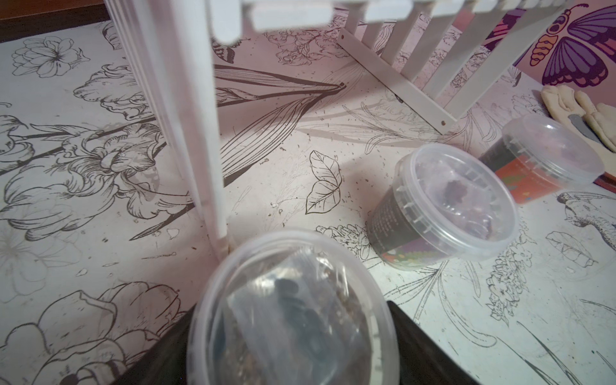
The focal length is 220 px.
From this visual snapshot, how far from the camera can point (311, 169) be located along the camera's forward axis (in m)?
0.195

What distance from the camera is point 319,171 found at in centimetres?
19.6

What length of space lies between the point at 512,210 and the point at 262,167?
168mm

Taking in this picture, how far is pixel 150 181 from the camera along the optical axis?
0.520ft

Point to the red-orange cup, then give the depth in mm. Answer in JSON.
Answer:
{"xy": [546, 159], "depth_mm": 165}

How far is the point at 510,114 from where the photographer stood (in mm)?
336

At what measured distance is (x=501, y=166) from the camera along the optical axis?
0.190 metres

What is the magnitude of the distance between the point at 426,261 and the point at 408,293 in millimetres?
31

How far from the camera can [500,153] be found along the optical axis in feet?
0.625

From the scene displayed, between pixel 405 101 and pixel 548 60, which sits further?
pixel 548 60

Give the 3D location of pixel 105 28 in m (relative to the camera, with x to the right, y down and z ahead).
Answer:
(-0.217, -0.169, 0.242)

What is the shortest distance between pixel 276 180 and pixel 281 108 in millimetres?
88

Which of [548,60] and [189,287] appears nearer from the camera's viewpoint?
[189,287]

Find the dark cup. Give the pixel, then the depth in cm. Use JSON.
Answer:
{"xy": [443, 206], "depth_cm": 12.1}

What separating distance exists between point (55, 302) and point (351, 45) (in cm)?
38.7

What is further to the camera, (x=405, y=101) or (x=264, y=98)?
(x=405, y=101)

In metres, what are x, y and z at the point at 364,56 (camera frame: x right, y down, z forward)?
(0.096, -0.177, 0.310)

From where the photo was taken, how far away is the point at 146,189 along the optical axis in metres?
0.155

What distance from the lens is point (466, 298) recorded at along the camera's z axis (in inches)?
6.33
